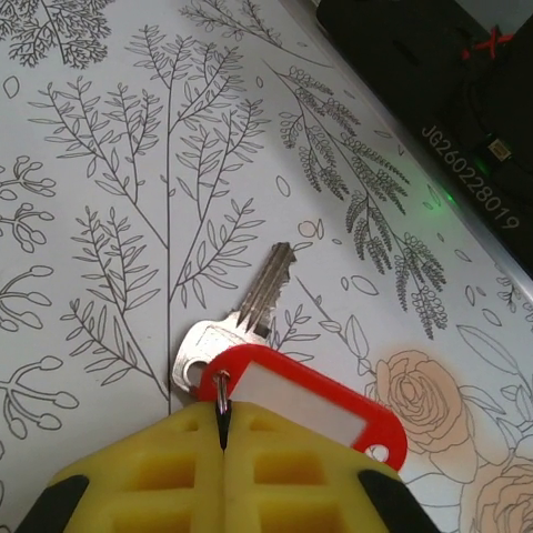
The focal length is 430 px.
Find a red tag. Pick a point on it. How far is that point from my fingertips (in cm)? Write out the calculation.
Where the fingertips would meet: pixel (223, 425), depth ≈ 9.4 cm
Red tag: pixel (267, 378), depth ≈ 9.8 cm
Forward = object depth − fingertip depth = 9.8 − 9.4 = 0.4 cm
Right of the fingertips ≈ 1.0 cm
Down from the fingertips ≈ -0.9 cm
Distance = √(forward² + right² + down²) = √(0.4² + 1.0² + (-0.9)²) = 1.4 cm
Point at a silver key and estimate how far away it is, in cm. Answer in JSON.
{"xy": [209, 338], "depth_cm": 10.8}
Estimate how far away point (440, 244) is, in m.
0.141
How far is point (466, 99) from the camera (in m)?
0.146
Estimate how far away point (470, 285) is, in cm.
13.6
